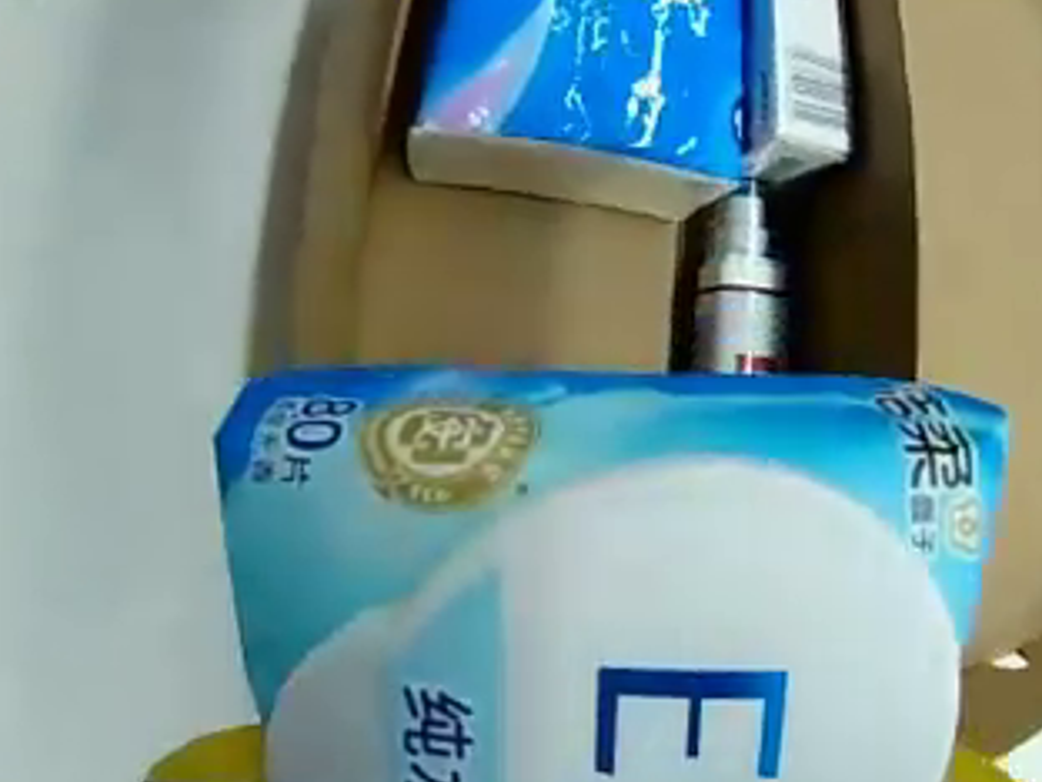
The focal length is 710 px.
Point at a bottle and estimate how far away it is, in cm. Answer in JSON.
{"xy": [743, 272], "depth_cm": 22.1}
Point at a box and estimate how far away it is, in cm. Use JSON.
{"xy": [586, 51], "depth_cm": 18.2}
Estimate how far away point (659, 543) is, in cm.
6.1
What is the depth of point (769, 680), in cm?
6.0
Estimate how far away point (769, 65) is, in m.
0.19
